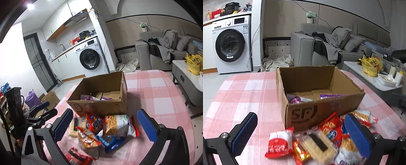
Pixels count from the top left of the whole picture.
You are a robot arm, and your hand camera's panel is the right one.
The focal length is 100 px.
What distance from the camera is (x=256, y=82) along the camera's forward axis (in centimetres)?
49.8

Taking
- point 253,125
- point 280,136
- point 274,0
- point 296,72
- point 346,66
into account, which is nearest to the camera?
point 253,125

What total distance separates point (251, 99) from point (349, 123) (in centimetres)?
38.4

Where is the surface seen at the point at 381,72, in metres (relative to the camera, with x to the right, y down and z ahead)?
(1.123, -0.145, 1.211)

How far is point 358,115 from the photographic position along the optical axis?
0.893 feet

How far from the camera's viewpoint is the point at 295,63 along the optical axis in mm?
1709

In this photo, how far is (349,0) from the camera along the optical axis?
226.9 cm

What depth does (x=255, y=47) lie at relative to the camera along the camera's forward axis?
1.633 meters

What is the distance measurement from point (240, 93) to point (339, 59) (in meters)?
1.639

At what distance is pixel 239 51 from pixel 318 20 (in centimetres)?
208.6

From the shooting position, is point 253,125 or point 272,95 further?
point 272,95

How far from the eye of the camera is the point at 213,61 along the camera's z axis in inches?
62.83

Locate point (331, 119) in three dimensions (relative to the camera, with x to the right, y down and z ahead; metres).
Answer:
(0.071, 0.095, 0.251)

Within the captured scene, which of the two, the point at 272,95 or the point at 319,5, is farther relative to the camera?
the point at 319,5

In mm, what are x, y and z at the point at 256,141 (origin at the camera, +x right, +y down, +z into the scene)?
(-124, 156, 220)

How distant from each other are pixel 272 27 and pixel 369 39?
3.037 m

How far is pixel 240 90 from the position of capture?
42.2 cm

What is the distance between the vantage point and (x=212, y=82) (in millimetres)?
1422

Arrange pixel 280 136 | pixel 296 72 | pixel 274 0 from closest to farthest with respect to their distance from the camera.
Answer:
pixel 280 136, pixel 296 72, pixel 274 0

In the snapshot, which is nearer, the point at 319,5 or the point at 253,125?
the point at 253,125

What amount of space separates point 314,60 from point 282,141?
1418 mm

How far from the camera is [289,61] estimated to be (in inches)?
86.90

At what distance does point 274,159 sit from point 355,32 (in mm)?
3494
